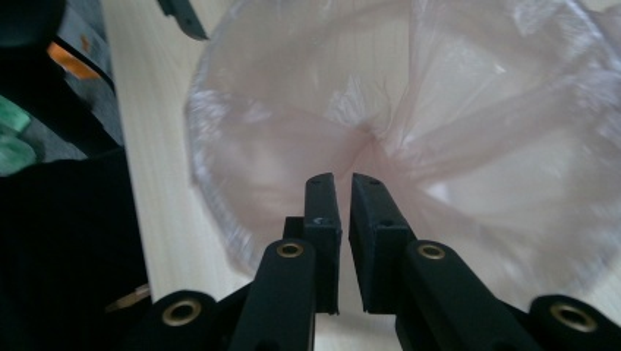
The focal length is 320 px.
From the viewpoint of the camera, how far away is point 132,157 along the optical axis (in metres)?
0.29

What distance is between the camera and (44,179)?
1.250ft

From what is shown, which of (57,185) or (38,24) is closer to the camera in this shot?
(38,24)

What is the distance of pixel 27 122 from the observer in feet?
3.69

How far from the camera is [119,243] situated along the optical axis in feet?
1.21

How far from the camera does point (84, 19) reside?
1227 mm

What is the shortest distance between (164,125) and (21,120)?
119.3 centimetres

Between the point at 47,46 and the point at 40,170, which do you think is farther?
the point at 40,170

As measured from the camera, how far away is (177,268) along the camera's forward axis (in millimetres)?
262

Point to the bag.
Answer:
(476, 146)

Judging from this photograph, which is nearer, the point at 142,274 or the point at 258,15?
the point at 258,15

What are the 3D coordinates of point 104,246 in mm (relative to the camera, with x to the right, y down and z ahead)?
(-235, 82, 363)

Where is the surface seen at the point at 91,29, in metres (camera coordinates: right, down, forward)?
(-0.800, -0.533, 1.156)

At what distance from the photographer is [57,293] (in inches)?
11.85

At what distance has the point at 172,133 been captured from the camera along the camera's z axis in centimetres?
29.9

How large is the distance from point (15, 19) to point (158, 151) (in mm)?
184

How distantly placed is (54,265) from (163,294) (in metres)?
0.15

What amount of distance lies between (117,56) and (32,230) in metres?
0.20
